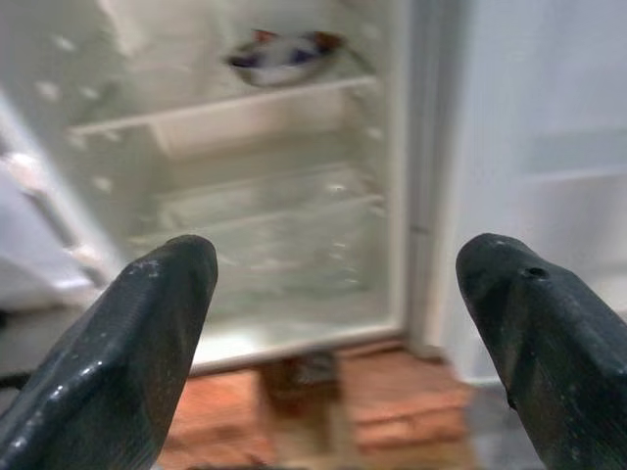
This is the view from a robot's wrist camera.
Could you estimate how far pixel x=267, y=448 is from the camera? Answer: 30.9in
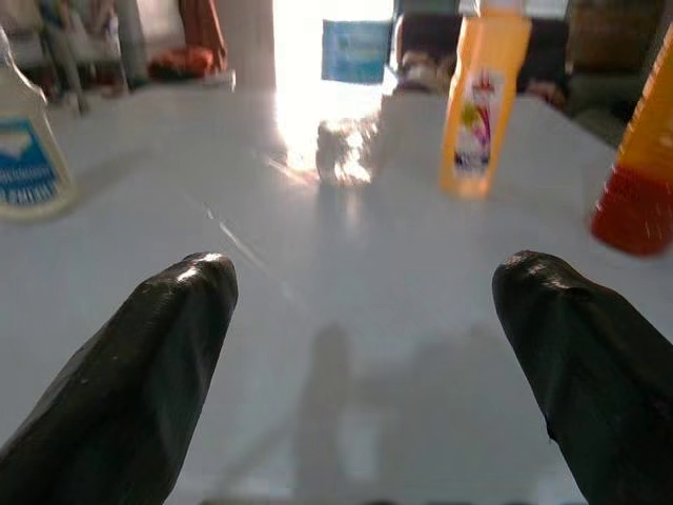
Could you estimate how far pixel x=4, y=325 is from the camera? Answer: 9.9in
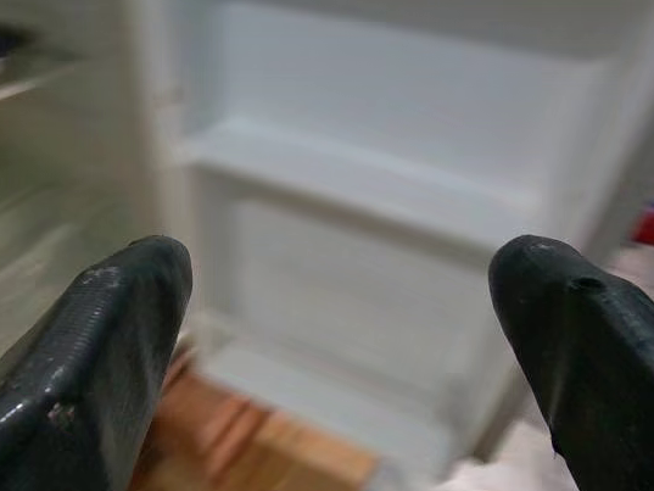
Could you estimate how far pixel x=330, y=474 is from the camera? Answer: 34.8in
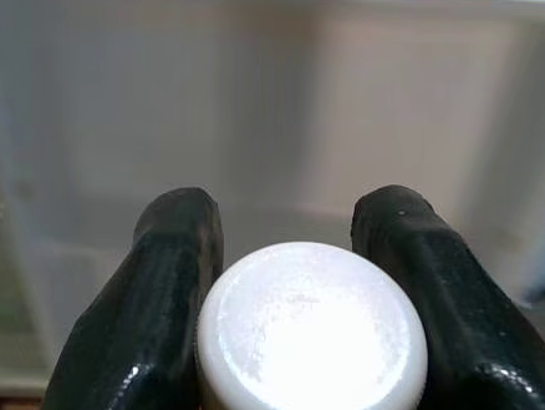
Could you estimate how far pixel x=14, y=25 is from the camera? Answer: 10.3in
